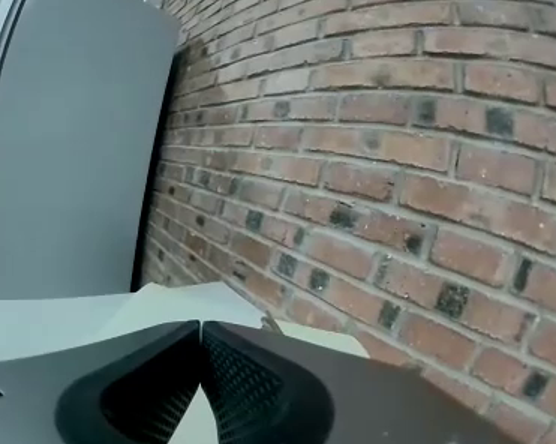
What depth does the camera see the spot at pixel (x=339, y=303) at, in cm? It's 37.7 centimetres away.
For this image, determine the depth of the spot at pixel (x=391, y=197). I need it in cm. Maybe 33.9 centimetres.
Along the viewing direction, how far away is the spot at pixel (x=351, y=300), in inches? I'd say 14.4 inches.
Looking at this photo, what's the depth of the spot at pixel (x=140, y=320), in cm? Somewhere near 22.6 centimetres.
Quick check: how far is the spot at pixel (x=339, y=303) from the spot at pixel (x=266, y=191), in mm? 249 millimetres or so.
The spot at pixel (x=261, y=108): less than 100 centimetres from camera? Yes
